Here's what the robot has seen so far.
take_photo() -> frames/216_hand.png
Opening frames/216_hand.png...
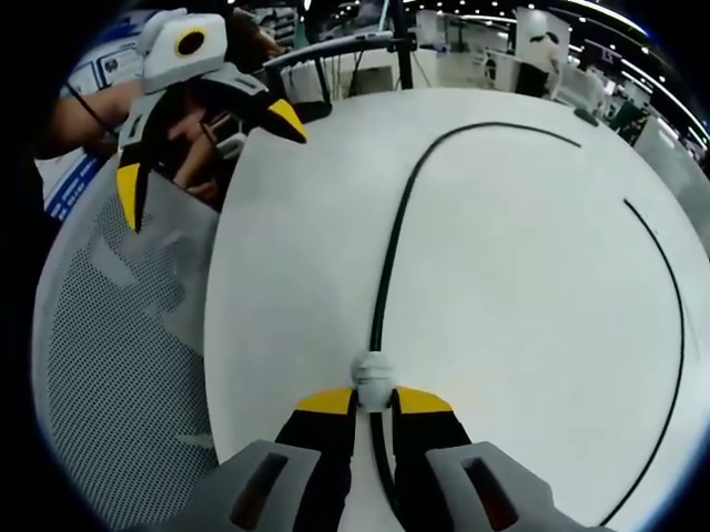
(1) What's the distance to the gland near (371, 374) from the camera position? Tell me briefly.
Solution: I'd say 4.5 inches.
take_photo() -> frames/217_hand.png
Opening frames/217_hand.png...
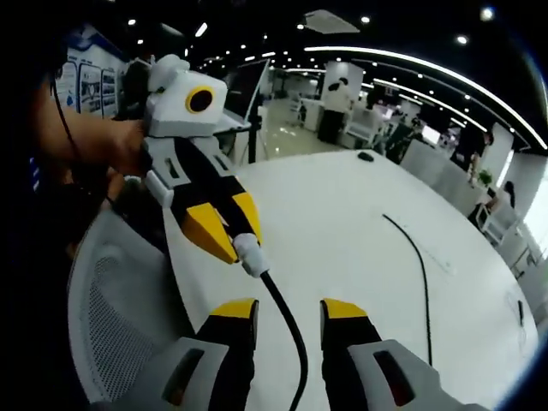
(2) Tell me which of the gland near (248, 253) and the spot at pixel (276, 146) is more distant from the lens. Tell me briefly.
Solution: Probably the spot at pixel (276, 146).
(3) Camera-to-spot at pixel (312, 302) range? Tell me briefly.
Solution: I'd say 11.1 inches.
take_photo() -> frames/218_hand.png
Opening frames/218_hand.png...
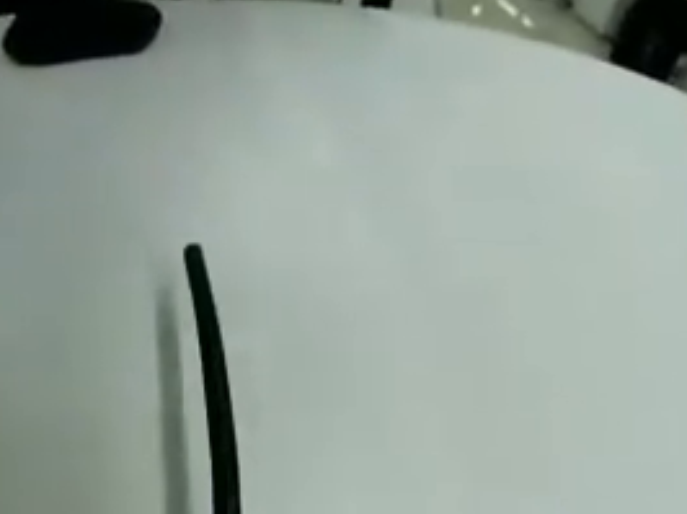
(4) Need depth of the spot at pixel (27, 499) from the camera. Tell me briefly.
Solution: The depth is 4.8 inches.
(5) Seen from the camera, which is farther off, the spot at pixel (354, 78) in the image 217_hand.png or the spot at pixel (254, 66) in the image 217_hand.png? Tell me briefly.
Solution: I think the spot at pixel (354, 78) in the image 217_hand.png.
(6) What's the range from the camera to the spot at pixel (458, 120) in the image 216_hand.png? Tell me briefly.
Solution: That's 11.4 inches.
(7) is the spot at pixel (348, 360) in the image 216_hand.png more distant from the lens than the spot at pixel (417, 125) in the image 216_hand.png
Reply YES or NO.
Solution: NO
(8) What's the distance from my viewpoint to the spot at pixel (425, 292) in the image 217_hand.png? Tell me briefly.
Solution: Approximately 11.8 inches.
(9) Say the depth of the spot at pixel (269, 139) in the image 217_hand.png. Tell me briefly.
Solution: Looks like 121.4 inches.
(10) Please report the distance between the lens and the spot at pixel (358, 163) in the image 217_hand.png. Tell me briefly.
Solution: Around 31.7 inches.
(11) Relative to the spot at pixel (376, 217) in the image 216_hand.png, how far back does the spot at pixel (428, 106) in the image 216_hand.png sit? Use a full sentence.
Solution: The spot at pixel (428, 106) in the image 216_hand.png sits 5.2 inches further back.
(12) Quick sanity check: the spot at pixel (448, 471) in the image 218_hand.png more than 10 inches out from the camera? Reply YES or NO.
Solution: NO
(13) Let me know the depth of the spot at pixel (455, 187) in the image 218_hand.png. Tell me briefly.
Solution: Around 10.7 inches.
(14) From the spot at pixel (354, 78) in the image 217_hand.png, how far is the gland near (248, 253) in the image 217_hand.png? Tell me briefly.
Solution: They're about 247.4 inches apart.
